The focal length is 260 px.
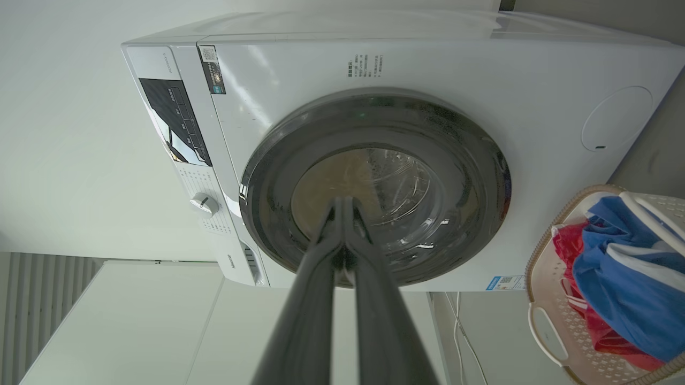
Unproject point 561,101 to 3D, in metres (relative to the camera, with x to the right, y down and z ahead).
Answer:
(0.332, -0.132, 0.384)

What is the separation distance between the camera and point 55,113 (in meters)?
1.039

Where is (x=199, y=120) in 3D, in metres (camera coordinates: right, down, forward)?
(-0.225, -0.111, 0.423)

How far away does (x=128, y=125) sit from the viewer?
3.485ft

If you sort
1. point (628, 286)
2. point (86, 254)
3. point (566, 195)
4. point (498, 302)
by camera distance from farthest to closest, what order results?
point (86, 254) > point (498, 302) > point (566, 195) > point (628, 286)

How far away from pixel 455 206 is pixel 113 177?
4.884 ft

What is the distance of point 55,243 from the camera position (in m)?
1.560

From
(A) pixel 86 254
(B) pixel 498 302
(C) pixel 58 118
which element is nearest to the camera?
(B) pixel 498 302

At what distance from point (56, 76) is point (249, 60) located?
114.5cm

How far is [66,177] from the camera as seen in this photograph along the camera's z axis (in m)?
1.241

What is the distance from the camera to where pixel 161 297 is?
4.234ft

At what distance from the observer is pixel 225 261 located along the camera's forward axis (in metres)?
0.669

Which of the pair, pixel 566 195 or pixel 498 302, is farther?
pixel 498 302

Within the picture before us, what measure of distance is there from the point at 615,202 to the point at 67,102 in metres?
1.672

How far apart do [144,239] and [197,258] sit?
30.6cm

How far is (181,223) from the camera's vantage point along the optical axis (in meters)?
1.397

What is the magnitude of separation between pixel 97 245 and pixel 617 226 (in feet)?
7.323

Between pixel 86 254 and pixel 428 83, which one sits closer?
pixel 428 83

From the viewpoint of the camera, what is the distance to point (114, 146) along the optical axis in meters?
1.125

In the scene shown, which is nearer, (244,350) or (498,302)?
(498,302)

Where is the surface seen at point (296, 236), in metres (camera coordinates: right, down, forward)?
(-0.091, 0.098, 0.561)

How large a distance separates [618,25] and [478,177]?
43.1 cm

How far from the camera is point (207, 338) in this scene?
111.8 centimetres
